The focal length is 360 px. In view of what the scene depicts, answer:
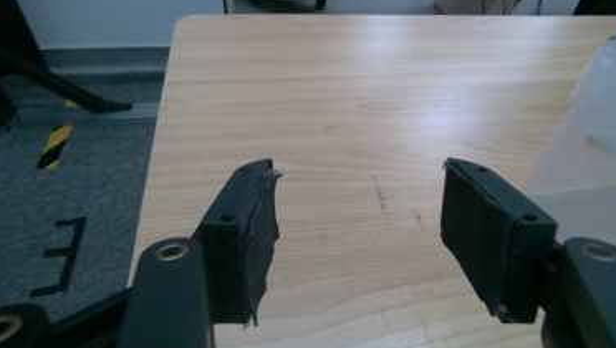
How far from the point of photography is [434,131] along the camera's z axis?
293 mm

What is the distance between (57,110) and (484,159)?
126.2cm

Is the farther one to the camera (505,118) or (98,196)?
(98,196)

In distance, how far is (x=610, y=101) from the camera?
0.151 metres

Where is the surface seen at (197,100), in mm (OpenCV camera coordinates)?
(-89, -60, 293)

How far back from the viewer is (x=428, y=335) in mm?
179

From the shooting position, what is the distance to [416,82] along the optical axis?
0.343 metres

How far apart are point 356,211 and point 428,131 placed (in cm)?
10.9

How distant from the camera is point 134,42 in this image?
1.271 metres

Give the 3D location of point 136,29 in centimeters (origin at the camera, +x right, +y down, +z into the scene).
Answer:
(-59.2, -50.2, 124.0)

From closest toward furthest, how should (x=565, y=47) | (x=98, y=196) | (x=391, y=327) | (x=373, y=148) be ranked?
(x=391, y=327), (x=373, y=148), (x=565, y=47), (x=98, y=196)

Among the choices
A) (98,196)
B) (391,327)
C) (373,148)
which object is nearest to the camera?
(391,327)

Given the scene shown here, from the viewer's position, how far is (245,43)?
0.364 metres

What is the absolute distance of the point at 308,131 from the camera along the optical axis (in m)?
0.279

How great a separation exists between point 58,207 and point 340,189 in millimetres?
900

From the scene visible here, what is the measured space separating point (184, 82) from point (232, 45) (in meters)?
0.078

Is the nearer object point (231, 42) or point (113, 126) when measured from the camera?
point (231, 42)

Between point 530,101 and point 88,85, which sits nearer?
point 530,101

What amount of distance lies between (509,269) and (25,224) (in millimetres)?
1045

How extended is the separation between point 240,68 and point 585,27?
48.9 cm

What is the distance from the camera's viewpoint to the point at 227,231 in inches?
2.80

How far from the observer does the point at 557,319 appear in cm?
6.7

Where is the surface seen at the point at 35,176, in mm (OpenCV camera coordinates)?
(-704, 6, 944)
